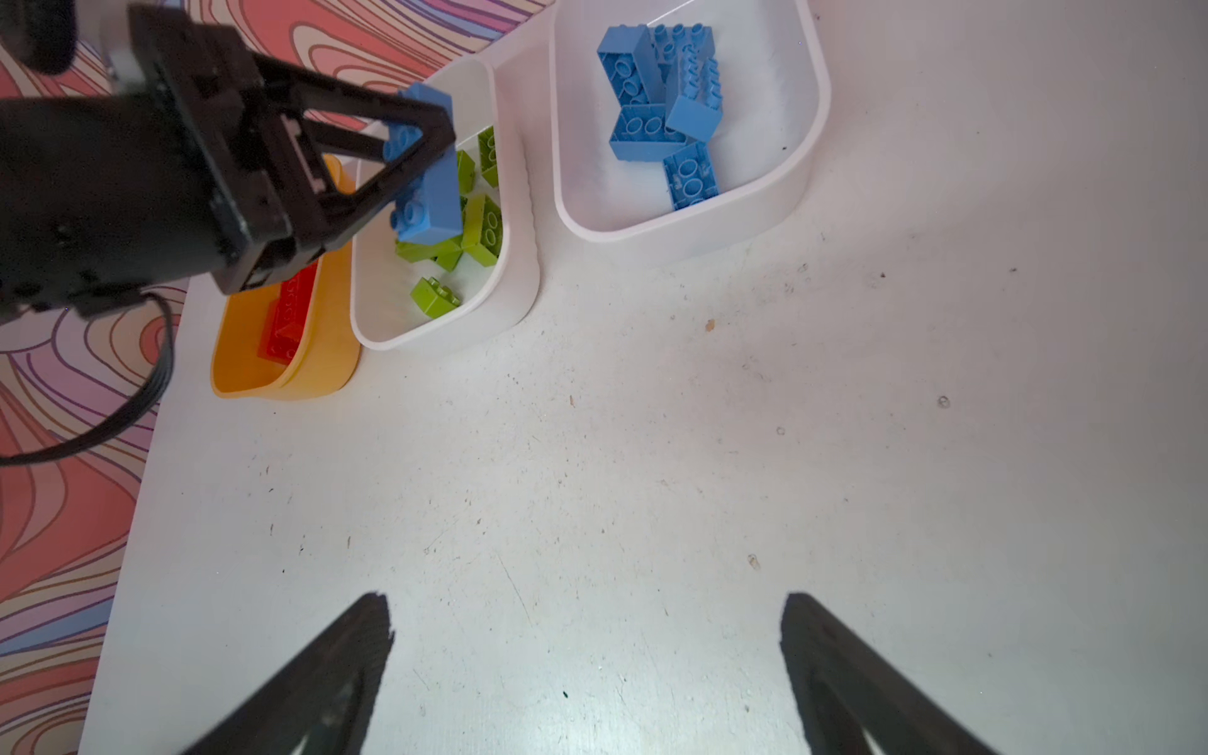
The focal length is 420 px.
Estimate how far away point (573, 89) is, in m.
0.336
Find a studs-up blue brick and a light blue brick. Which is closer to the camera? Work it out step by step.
Studs-up blue brick: pixel (626, 48), depth ≈ 28.9 cm
Light blue brick: pixel (425, 218), depth ≈ 21.4 cm
Comparison: 21.4 < 28.9
Closer: light blue brick
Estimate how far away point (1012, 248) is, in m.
0.220
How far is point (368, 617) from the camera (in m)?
0.086
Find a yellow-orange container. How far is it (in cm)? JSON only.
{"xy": [316, 373], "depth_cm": 40.0}
